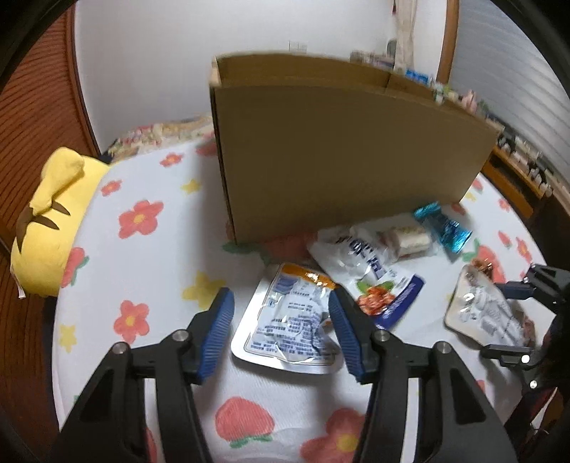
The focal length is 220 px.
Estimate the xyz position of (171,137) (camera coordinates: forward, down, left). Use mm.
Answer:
(926, -504, 567)

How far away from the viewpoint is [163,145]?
2.843 feet

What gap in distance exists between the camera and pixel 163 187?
21.9 cm

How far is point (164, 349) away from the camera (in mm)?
64

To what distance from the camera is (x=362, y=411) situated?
98 millimetres

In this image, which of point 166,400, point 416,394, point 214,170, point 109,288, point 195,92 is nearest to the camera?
point 166,400

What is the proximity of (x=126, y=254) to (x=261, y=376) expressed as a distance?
0.502ft

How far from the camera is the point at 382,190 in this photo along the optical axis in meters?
0.166

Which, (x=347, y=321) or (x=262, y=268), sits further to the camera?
(x=262, y=268)

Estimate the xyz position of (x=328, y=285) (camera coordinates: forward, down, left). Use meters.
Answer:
(0.140, 0.032, -0.030)

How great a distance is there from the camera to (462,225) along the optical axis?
208mm

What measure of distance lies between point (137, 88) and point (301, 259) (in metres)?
2.054

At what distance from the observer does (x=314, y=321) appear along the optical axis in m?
0.121

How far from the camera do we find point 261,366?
0.117 metres

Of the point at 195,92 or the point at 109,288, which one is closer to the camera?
the point at 109,288

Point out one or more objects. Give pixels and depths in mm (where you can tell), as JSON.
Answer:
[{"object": "open cardboard box", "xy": [338, 153], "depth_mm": 125}, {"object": "flowered sheet", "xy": [149, 271], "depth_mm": 153}, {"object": "yellow plush", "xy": [53, 221]}]

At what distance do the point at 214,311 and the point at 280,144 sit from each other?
9.1 cm

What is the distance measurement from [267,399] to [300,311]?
6.0 centimetres
